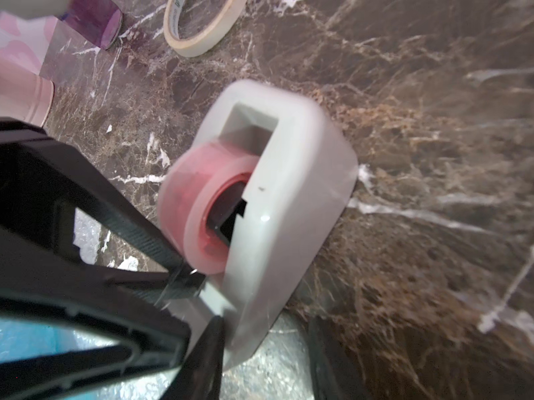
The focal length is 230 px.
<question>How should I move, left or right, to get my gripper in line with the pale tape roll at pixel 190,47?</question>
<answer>Going by the photo, left.</answer>
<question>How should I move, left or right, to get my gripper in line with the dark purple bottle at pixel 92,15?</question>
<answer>Going by the photo, left.</answer>
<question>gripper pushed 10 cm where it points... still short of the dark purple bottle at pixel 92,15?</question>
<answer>yes</answer>
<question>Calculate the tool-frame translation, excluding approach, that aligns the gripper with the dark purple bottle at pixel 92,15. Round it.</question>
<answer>It's 8 in to the left and 6 in up in the gripper's frame.</answer>
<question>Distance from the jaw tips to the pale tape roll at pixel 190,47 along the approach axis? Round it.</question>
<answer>That'd be 6 in.</answer>
